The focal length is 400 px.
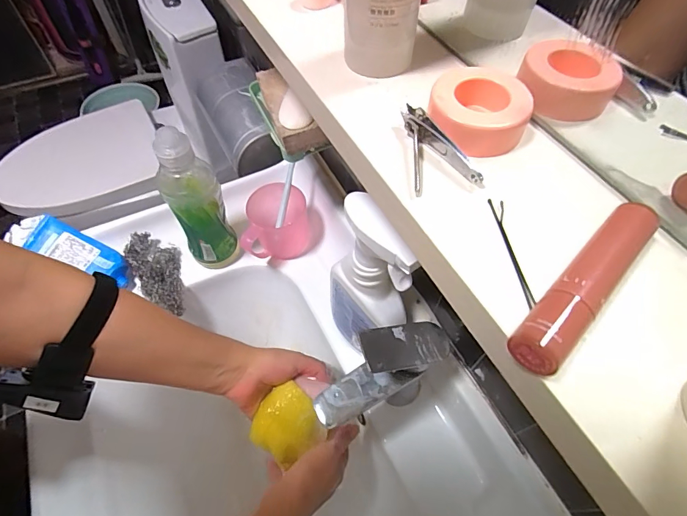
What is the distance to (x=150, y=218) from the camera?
2.052ft

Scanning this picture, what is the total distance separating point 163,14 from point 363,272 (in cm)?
95.0

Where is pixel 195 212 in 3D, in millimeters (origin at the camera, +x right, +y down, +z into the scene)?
(-191, -59, 511)

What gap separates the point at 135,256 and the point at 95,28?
200.3cm

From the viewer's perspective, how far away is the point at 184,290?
0.598 meters

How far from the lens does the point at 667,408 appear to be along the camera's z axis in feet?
0.449

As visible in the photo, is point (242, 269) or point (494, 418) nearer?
point (494, 418)

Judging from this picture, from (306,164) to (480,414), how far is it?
43.0 cm

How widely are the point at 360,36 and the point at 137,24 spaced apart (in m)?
2.244

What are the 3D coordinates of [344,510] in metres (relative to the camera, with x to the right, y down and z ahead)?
(0.001, 0.351, 0.552)

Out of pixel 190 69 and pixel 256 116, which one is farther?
pixel 190 69

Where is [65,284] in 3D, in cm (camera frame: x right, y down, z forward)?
(-22.6, 2.2, 32.2)

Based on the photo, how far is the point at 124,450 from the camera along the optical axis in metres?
0.515

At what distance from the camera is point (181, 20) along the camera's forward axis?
0.952 meters

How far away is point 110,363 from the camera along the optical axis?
34.9 cm

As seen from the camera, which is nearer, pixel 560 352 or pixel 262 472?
pixel 560 352

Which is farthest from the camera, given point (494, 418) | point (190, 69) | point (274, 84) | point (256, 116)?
point (190, 69)

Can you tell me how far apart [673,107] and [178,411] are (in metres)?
0.655

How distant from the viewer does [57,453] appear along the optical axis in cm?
44.5

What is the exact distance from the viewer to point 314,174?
2.086ft

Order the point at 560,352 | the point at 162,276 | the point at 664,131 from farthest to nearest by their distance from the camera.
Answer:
the point at 162,276
the point at 664,131
the point at 560,352

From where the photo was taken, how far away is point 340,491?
56.9 cm

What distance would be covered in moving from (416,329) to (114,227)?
1.622 feet
